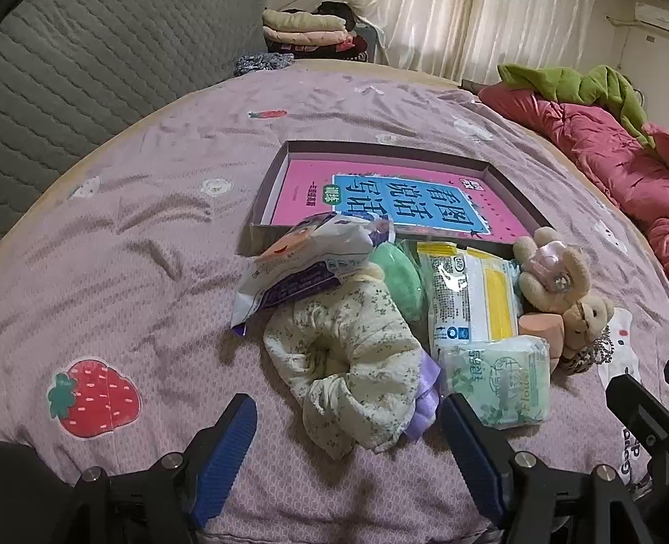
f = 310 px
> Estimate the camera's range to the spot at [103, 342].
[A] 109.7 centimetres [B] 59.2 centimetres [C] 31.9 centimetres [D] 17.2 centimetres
D
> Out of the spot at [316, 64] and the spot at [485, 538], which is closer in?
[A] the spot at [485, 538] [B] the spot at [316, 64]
A
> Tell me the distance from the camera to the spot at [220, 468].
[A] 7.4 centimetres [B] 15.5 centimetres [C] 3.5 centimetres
A
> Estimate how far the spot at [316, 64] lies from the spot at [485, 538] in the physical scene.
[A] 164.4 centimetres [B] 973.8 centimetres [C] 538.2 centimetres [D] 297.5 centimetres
A
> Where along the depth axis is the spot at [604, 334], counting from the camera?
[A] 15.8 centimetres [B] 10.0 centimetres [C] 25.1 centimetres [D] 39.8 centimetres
A
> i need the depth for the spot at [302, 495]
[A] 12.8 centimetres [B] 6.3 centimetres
A
